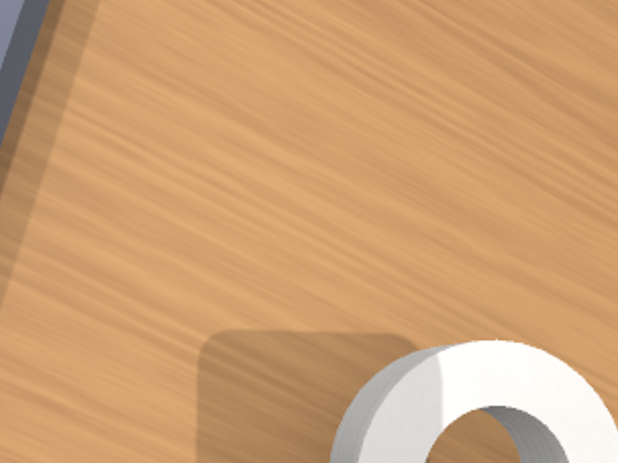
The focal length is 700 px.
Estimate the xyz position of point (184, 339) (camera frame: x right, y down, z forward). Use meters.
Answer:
(-0.025, 0.022, 0.141)

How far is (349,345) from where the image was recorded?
149 millimetres

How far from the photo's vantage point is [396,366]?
0.471ft

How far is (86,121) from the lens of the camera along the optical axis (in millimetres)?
147

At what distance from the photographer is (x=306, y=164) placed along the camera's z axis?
15.6 cm

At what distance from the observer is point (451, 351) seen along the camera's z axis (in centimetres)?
13.4

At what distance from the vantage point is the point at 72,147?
0.14 m

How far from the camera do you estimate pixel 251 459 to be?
139 mm

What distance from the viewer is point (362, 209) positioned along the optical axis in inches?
6.16

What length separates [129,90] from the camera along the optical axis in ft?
0.49

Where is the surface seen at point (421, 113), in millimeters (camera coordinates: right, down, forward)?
(25, -26, 165)

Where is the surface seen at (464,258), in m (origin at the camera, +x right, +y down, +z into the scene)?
(0.035, 0.006, 0.160)
